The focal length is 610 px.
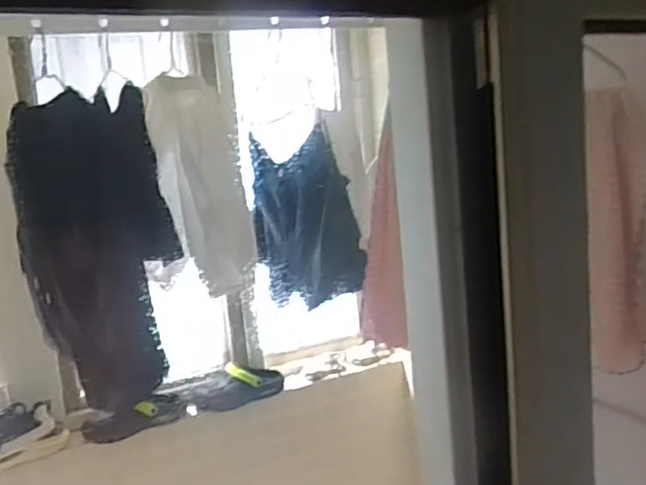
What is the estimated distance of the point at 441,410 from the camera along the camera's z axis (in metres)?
0.411

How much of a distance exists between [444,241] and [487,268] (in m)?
0.032

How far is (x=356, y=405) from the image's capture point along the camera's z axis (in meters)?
1.714

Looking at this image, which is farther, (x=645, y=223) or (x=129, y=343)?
(x=129, y=343)

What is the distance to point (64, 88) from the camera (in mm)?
1159

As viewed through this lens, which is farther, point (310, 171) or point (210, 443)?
point (210, 443)

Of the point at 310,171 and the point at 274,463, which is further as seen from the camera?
the point at 274,463

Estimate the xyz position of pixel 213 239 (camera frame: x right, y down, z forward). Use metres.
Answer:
(-0.234, -0.006, 1.298)

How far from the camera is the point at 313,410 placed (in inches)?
70.18

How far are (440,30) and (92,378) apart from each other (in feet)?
3.667

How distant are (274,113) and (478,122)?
1.165m

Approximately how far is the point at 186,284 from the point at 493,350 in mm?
1568

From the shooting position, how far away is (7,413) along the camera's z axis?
61.97 inches

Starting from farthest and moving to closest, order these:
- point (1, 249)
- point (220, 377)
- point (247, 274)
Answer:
1. point (220, 377)
2. point (1, 249)
3. point (247, 274)

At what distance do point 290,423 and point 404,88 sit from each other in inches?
61.03

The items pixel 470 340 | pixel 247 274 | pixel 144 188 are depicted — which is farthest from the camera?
pixel 247 274

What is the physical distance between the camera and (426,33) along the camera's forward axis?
1.198 ft

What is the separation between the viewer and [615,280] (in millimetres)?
1059

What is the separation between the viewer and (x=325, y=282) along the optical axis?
4.486 feet

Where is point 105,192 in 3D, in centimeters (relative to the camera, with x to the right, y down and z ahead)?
(-42.9, -9.8, 119.8)

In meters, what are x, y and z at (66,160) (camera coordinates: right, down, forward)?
(-0.503, -0.160, 1.191)

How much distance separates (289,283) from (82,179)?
534 mm

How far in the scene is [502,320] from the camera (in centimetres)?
37.0
